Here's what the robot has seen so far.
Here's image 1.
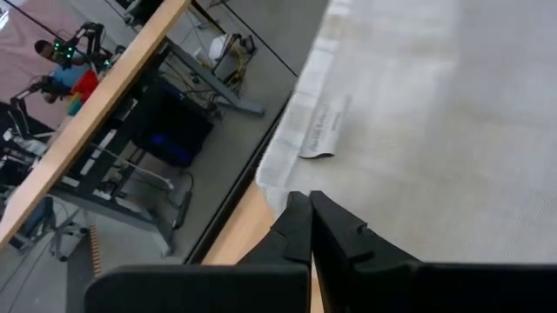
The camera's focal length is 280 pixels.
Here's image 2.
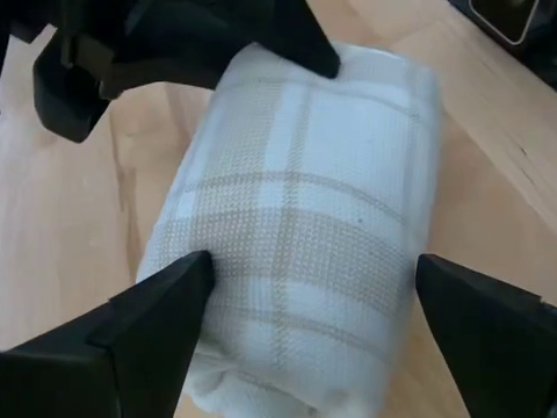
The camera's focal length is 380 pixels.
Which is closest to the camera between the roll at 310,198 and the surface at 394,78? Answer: roll at 310,198
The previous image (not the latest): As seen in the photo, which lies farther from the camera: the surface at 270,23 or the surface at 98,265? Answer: surface at 270,23
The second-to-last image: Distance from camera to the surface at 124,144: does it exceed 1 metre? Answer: yes
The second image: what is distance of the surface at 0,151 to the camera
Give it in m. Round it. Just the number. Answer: 0.3
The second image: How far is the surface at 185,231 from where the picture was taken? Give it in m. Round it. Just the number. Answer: 0.1
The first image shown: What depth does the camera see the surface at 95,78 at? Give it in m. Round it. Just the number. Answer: 2.5
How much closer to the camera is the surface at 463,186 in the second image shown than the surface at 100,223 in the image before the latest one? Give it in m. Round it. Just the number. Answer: 3.1
